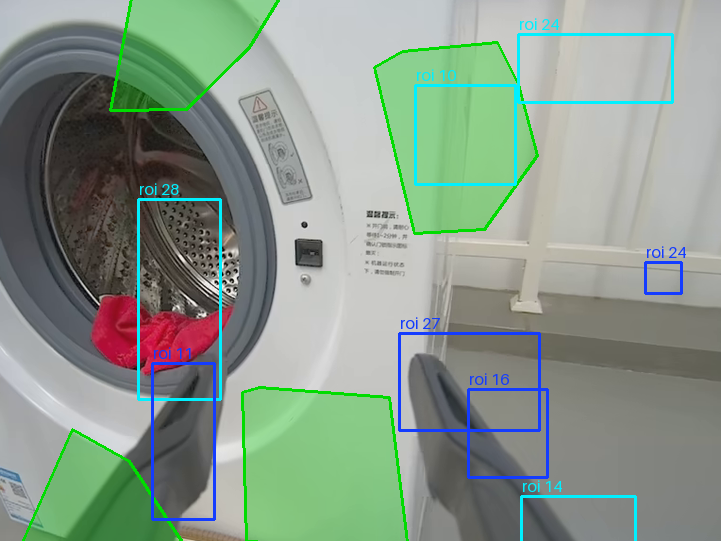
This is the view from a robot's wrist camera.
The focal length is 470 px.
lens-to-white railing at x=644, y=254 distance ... 115 cm
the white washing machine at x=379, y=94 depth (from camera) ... 30 cm
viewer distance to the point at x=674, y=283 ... 120 cm
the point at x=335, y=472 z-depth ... 41 cm
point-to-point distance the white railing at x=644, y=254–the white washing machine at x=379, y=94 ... 106 cm
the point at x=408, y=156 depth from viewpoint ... 30 cm
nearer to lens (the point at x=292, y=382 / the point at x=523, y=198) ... the point at x=292, y=382
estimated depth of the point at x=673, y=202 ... 117 cm
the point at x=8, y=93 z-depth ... 37 cm
